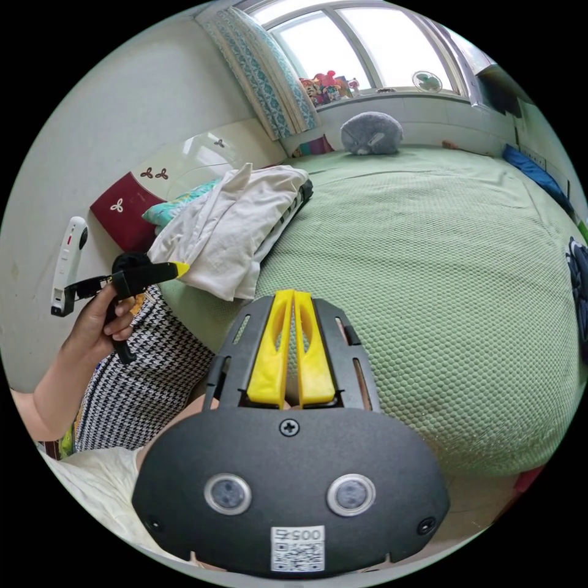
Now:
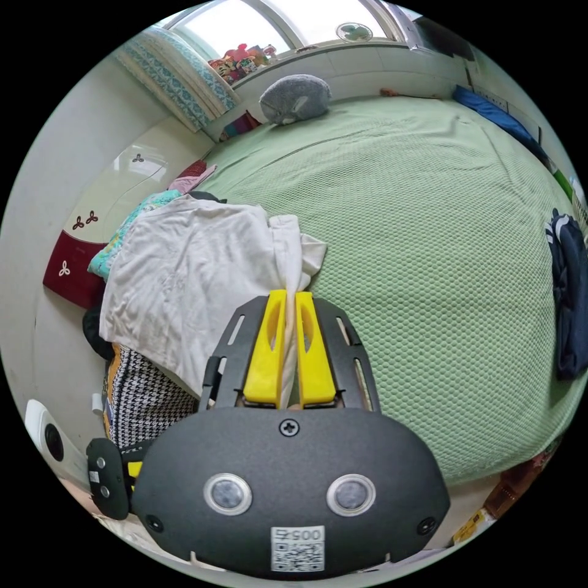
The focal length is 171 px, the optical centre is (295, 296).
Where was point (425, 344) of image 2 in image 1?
[501, 299]
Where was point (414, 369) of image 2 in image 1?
[498, 315]
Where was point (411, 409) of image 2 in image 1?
[502, 349]
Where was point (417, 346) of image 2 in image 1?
[496, 299]
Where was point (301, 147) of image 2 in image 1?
[380, 171]
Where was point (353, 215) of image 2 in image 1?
[434, 216]
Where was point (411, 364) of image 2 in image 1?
[495, 312]
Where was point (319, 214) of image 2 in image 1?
[406, 212]
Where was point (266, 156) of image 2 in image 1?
[347, 172]
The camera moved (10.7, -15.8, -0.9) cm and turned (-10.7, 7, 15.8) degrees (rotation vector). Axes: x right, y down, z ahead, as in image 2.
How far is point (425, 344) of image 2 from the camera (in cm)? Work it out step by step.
Match in image 1: (501, 299)
Lens distortion: too large to triangulate
Depth ~ 16.5 cm
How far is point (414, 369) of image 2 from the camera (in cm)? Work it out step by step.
Match in image 1: (498, 315)
Lens distortion: too large to triangulate
Depth ~ 16.1 cm
